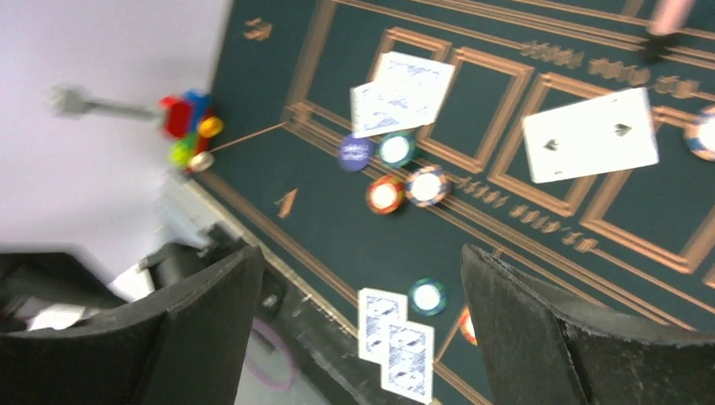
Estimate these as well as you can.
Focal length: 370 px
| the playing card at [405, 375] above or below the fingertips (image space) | Below. |
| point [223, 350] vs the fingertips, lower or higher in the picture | Lower. |
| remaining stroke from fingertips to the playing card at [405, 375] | 2.7 inches. |
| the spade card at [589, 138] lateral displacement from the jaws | 7.7 inches to the right. |
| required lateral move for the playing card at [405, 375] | Right. |
